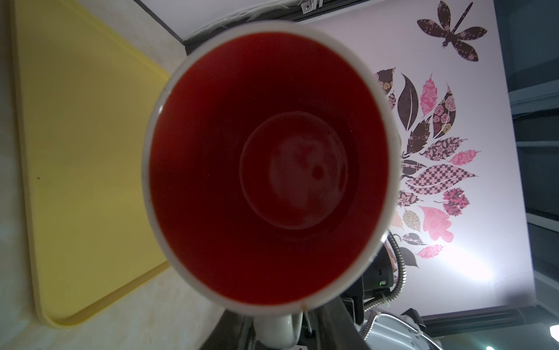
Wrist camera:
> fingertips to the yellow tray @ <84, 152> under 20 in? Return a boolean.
true
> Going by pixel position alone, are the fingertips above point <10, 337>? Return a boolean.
true
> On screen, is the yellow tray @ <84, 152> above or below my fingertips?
above
